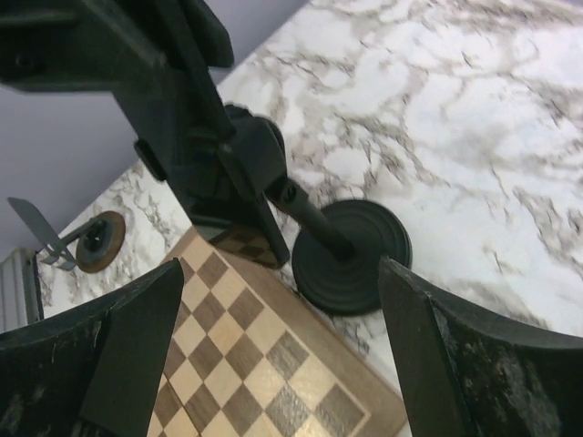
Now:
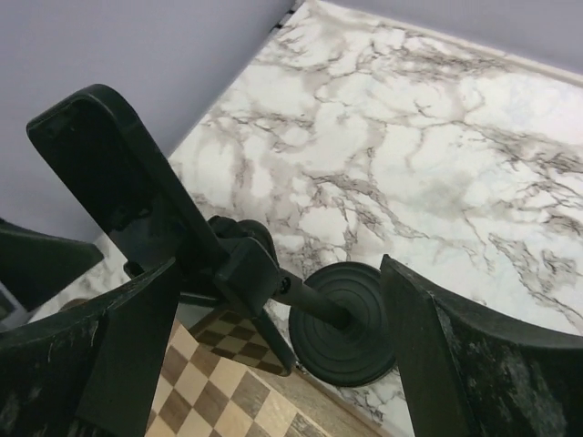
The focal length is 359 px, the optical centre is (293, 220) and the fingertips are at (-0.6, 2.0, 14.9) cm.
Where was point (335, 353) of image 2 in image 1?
[333, 283]
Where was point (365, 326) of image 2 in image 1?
[366, 261]
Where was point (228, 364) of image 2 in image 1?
[230, 279]
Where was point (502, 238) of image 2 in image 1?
[528, 193]
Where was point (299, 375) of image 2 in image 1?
[295, 297]
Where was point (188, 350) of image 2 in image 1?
[196, 263]
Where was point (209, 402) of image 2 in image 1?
[206, 311]
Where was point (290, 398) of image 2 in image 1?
[281, 316]
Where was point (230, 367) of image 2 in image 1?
[232, 282]
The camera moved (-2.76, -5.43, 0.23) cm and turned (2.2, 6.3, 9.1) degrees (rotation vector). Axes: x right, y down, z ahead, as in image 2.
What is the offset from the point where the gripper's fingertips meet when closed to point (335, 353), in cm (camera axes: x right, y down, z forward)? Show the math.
Match in image 1: (333, 283)
Lens distortion: small
With the camera's turn undone = (333, 283) rotated by (-2.2, -6.3, -9.1) degrees = (304, 293)
Shift in y = 293 - 353 = -60 px
Pixels from centre = 293 - 220 = 73 px
Depth = (focal length · move down - pixels from centre · move ahead) / shift = (359 · (-5.43) - 73 · 0.23) / (-60) = (-1949.37 - 16.79) / (-60) = -1966.16 / (-60) = 32.8 cm
Right of the camera ≈ 3.8 cm
Down from the camera ≈ 12.3 cm
Offset = (right, down, depth) - fingertips = (3.8, 12.3, 32.8) - (-0.6, 2.0, 14.9) = (4.4, 10.3, 17.9) cm
Would closing now pinch that exact spot? no
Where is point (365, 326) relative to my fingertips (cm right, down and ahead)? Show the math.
Match in image 1: (366, 261)
Lens distortion: small
With the camera's turn undone = (366, 261) rotated by (-2.2, -6.3, -9.1) degrees = (333, 265)
Shift in y = 265 - 326 = -61 px
Pixels from centre = 265 - 220 = 45 px
Depth = (focal length · move down - pixels from centre · move ahead) / shift = (359 · (-5.43) - 45 · 0.23) / (-61) = (-1949.37 - 10.35) / (-61) = -1959.72 / (-61) = 32.1 cm
Right of the camera = (x - centre x) · depth / focal length = (365 - 293) · 32.1 / 359 = 6.4 cm
Down from the camera = (y - centre y) · depth / focal length = (326 - 220) · 32.1 / 359 = 9.5 cm
Offset = (right, down, depth) - fingertips = (6.4, 9.5, 32.1) - (-0.6, 2.0, 14.9) = (7.0, 7.5, 17.2) cm
Would closing now pinch that exact spot? no
